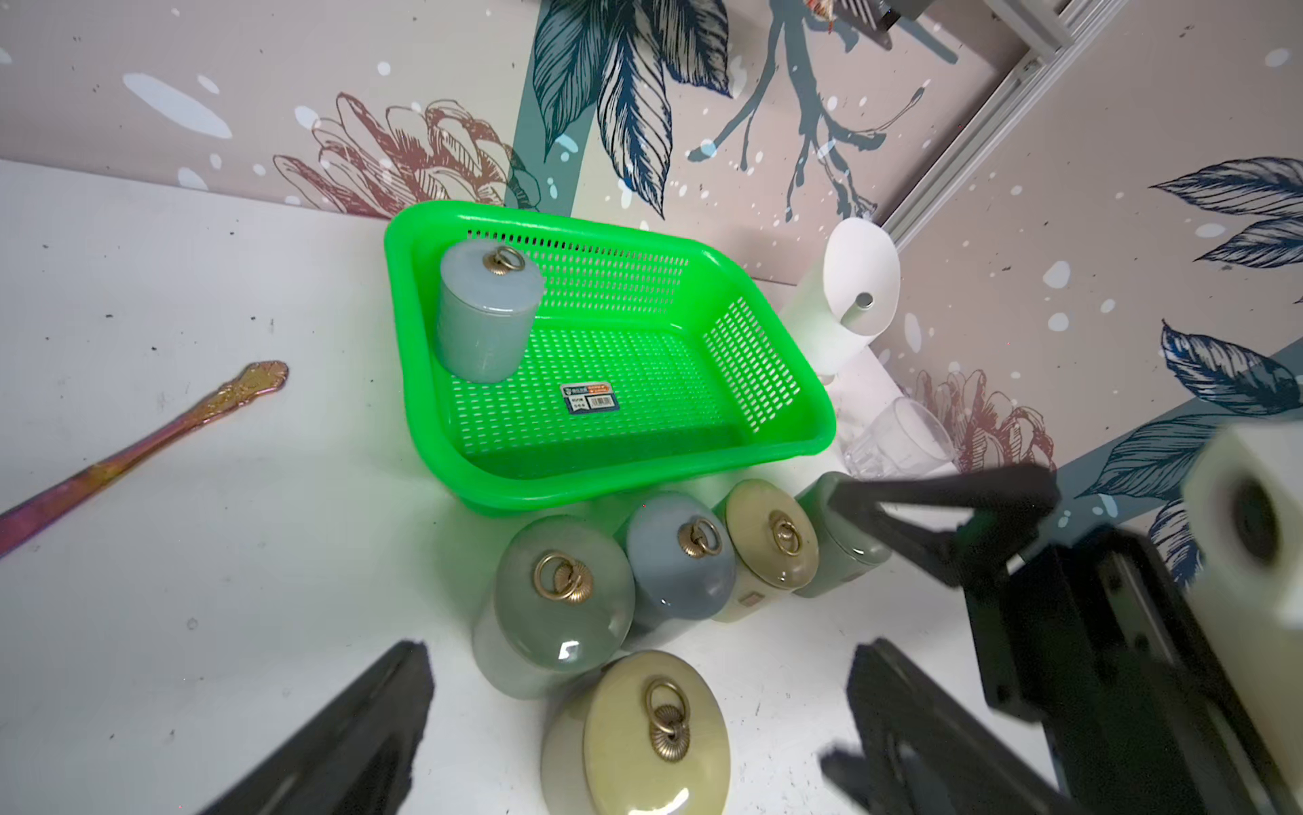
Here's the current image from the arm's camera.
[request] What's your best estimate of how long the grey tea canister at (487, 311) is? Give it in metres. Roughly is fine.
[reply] 0.11 metres or so.
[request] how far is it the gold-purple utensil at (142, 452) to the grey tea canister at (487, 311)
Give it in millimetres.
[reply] Around 219 millimetres, point to point.
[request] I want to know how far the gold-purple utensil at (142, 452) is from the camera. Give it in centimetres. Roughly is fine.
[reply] The depth is 28 centimetres.
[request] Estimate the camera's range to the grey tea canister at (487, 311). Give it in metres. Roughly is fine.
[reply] 0.34 metres.
